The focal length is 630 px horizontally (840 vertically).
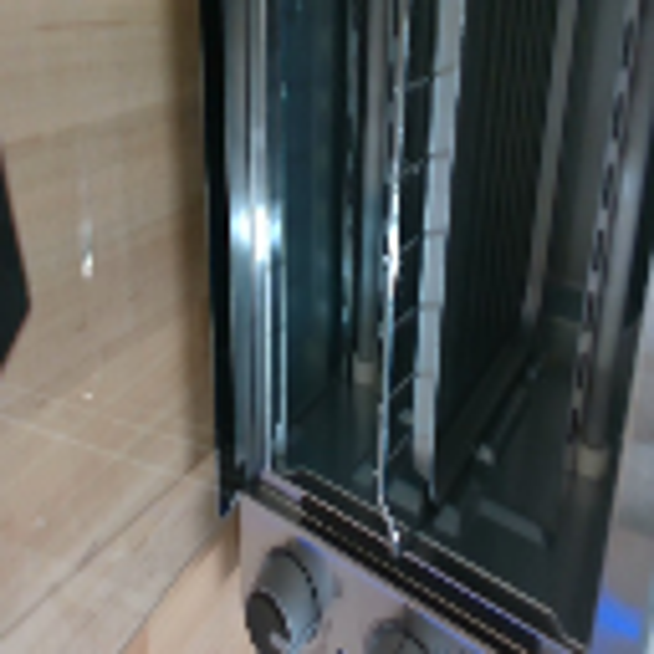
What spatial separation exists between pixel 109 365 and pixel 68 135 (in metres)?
0.073

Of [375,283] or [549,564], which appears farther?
[375,283]

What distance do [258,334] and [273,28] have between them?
0.111m

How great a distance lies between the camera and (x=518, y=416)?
391 millimetres

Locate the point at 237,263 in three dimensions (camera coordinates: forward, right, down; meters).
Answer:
(0.304, -0.044, -0.022)

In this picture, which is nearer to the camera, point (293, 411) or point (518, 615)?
point (518, 615)

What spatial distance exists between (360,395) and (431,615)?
127 millimetres

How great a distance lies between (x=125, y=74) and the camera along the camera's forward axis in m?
0.249

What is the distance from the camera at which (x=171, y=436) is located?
0.307 m

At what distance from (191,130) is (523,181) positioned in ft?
0.714

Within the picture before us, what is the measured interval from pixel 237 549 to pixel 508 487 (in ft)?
0.540

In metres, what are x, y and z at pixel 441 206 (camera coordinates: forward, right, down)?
(0.272, 0.049, -0.038)

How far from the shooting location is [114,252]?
0.851 ft

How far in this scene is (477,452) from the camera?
0.362 metres

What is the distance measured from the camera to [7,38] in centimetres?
20.6

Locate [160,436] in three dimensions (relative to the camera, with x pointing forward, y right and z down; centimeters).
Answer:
(30.1, -7.9, 4.0)

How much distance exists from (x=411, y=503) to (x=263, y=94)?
6.58 inches

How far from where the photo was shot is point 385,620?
12.22 inches

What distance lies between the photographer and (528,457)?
362 mm

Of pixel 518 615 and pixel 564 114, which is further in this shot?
pixel 564 114

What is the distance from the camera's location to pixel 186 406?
1.028 feet
